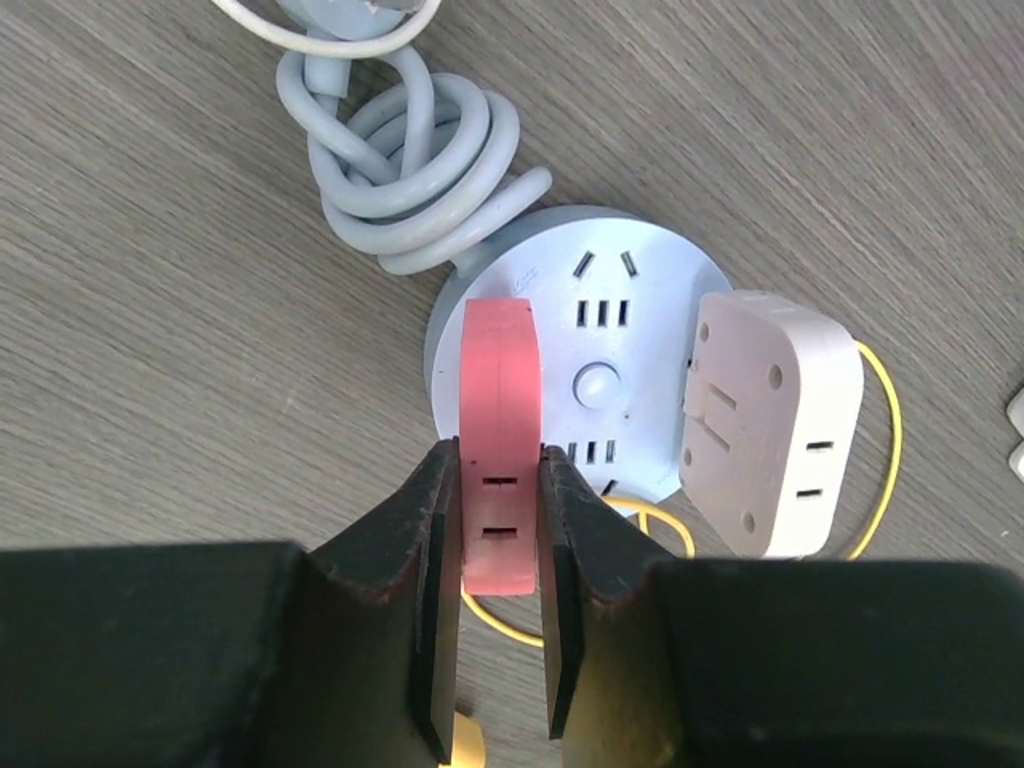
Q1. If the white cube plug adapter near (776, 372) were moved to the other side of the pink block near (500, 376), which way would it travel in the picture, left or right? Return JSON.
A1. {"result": "left"}

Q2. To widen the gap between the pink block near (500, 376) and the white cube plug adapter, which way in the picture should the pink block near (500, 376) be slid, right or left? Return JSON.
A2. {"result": "left"}

